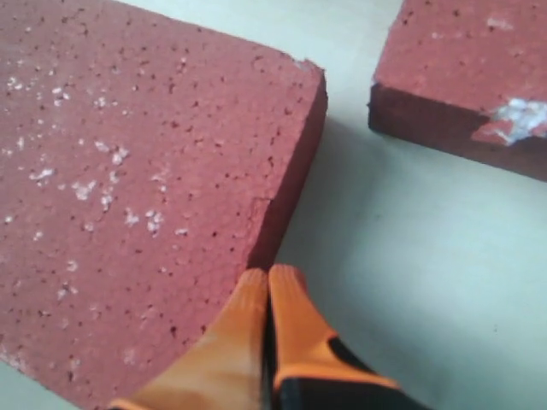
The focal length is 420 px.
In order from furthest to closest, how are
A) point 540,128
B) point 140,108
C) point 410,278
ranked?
point 410,278 → point 140,108 → point 540,128

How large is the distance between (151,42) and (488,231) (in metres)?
0.130

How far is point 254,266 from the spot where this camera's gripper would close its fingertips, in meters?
0.011

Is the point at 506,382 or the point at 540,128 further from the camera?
the point at 506,382

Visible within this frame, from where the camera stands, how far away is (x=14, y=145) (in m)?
0.135

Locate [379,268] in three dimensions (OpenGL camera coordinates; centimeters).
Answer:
(3.9, -3.0, -15.4)

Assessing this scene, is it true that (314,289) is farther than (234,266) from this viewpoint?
Yes

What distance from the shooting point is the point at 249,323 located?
0.280 feet

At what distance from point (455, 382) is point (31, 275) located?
14.1cm

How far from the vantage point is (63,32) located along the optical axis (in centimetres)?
14.0

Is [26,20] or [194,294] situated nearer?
[194,294]

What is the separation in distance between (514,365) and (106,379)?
129 mm

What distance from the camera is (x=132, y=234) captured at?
123 millimetres

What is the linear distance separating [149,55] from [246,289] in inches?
3.18

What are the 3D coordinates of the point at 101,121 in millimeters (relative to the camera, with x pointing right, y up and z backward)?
(-53, 20, -132)

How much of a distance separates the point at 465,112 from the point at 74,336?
126 millimetres

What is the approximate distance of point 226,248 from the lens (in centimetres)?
11.8

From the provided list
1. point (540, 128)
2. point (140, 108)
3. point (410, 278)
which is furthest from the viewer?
point (410, 278)

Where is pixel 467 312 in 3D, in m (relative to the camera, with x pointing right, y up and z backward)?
(0.067, -0.043, -0.146)

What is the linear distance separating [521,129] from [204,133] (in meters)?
0.087

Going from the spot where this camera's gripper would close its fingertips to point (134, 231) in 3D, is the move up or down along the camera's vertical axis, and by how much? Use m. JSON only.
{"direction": "up", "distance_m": 0.019}

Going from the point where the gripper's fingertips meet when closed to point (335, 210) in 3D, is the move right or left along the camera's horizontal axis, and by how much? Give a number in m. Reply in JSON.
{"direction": "right", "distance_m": 0.025}

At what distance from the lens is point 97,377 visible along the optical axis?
0.119 metres

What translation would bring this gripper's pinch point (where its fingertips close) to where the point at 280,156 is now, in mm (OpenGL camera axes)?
(3, 41, -1)

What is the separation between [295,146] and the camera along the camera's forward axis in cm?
12.1

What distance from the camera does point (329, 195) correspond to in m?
0.161

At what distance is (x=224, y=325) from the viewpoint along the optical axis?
8.4cm
